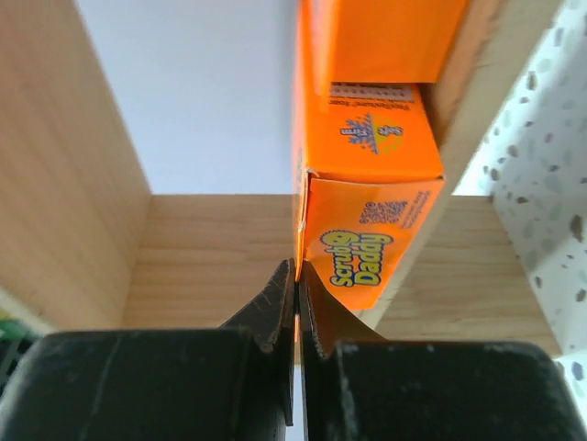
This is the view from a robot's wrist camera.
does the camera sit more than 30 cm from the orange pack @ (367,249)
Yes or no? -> no
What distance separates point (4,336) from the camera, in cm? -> It's about 25.1 cm away.
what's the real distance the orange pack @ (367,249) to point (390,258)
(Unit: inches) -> About 0.4 in, straight-line.
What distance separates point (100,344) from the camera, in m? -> Roughly 0.033 m from the viewpoint.
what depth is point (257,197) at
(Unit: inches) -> Its depth is about 16.9 in.
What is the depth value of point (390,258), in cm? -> Depth: 13.8 cm.
